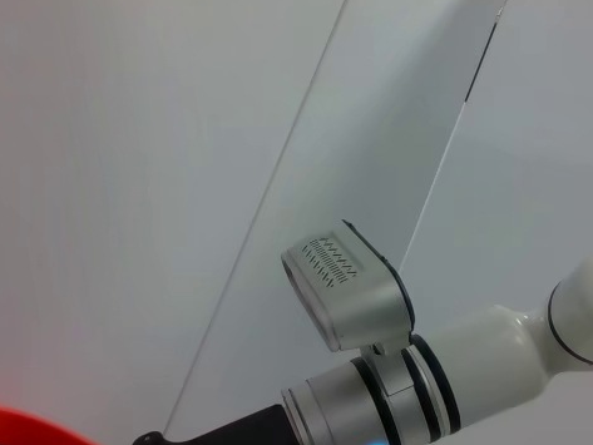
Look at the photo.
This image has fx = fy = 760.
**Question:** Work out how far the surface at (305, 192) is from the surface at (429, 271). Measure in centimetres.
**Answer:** That's roughly 27.3 centimetres.

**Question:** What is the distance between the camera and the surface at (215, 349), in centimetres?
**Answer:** Somewhere near 71.1 centimetres.

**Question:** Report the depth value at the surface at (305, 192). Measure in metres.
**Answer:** Somewhere near 0.770 metres.

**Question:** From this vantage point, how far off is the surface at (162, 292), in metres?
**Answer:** Somewhere near 0.626 metres.

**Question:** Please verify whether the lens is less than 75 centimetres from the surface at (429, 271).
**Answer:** No.

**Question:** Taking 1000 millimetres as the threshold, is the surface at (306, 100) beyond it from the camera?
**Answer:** No.

